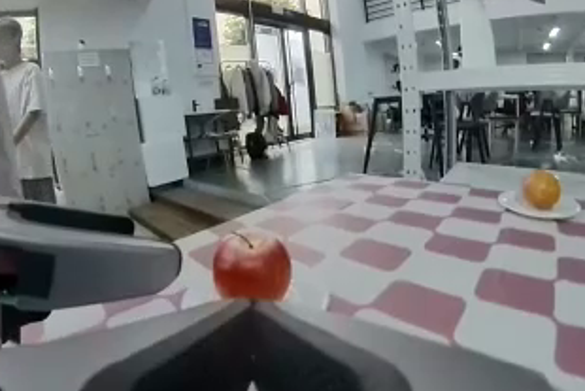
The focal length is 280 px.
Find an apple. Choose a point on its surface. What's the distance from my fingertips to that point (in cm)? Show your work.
Where the fingertips would meet: at (246, 300), depth ≈ 10.7 cm
Apple: at (251, 267), depth ≈ 25.0 cm
Ahead = object depth - fingertip depth = 25.0 - 10.7 = 14.3 cm
Right of the fingertips ≈ -0.4 cm
Down from the fingertips ≈ 3.8 cm
Straight-line distance = √(ahead² + right² + down²) = √(14.3² + (-0.4)² + 3.8²) = 14.8 cm
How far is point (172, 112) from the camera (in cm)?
312.1
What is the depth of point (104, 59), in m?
2.617
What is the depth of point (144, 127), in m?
2.954
